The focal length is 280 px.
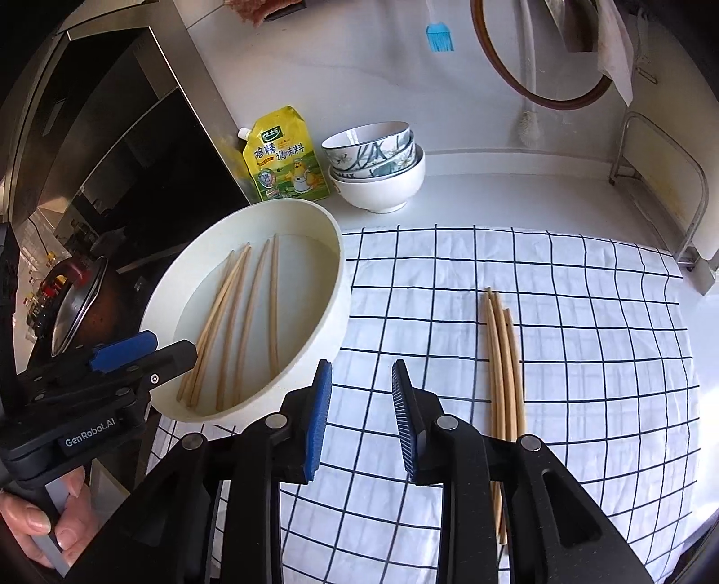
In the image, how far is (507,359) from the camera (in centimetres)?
22.1

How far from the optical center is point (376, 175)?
1.006 feet

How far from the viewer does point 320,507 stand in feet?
0.642

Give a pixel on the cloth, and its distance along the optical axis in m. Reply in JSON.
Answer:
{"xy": [584, 315], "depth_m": 0.226}

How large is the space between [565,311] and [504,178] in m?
0.261

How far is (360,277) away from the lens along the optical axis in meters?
0.327

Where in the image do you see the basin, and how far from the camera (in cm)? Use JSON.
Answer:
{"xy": [335, 234], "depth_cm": 26.9}

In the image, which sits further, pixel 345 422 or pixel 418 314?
pixel 418 314

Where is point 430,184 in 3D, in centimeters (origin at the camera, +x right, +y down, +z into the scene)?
(11.0, -19.6, 40.4)

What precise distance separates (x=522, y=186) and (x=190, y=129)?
0.524 m

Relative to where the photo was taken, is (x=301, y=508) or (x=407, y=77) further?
(x=407, y=77)

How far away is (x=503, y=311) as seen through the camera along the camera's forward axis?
25.5cm

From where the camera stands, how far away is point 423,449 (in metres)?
0.071

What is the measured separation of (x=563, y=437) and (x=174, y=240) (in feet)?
2.371

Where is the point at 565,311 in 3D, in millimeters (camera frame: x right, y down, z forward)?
(217, 6, 235)

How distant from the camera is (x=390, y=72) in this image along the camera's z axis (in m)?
0.287

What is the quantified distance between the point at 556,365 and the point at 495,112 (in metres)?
0.367

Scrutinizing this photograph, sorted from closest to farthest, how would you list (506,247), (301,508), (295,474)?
(295,474), (301,508), (506,247)

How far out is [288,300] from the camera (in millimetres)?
305
